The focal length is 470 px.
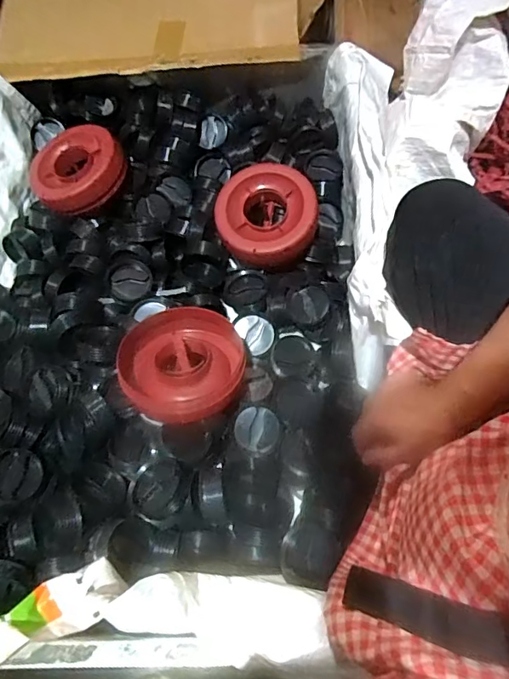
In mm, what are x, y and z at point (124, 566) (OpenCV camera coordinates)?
(-144, 252, 526)

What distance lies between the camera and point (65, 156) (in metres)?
0.777

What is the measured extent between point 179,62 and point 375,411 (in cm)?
70.3

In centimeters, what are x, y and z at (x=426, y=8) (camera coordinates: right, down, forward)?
(22.4, -43.0, 61.4)

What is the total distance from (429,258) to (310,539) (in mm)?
349

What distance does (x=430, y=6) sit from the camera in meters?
0.611

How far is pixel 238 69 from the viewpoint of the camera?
0.839 meters

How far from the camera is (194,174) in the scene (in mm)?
836

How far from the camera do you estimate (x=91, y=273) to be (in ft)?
2.387

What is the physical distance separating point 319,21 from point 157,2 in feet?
1.038

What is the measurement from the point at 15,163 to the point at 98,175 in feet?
0.565

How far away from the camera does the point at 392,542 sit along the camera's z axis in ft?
1.495

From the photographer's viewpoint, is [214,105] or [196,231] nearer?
[196,231]

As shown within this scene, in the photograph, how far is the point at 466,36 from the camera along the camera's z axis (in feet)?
1.971

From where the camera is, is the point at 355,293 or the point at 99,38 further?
the point at 99,38

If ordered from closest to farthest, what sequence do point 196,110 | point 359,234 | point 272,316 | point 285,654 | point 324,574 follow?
point 285,654 → point 324,574 → point 359,234 → point 272,316 → point 196,110

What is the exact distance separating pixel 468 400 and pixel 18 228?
0.724 meters

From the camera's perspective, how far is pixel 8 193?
79.6cm

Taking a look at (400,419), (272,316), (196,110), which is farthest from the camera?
(196,110)

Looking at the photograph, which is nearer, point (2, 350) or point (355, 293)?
point (355, 293)

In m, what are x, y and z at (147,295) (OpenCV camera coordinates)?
(-0.162, -0.066, 0.716)

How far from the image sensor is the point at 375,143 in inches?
25.83

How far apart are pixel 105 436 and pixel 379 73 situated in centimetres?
73.0
